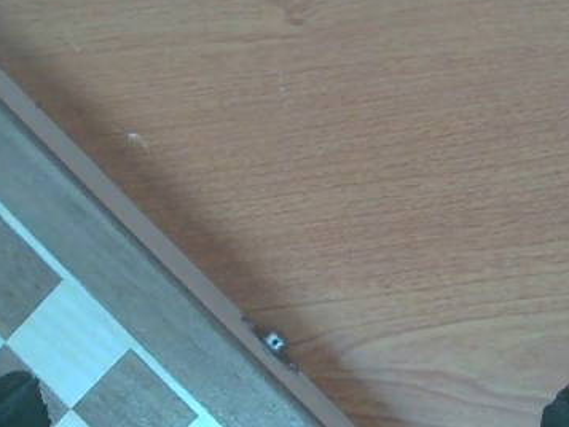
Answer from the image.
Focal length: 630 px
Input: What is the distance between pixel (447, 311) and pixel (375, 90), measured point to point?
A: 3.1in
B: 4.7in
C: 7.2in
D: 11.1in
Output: A
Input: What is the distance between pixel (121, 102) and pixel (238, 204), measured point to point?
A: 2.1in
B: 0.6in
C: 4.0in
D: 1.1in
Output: A
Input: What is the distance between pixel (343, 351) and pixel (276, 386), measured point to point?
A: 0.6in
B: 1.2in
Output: B
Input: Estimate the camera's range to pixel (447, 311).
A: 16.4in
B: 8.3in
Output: B
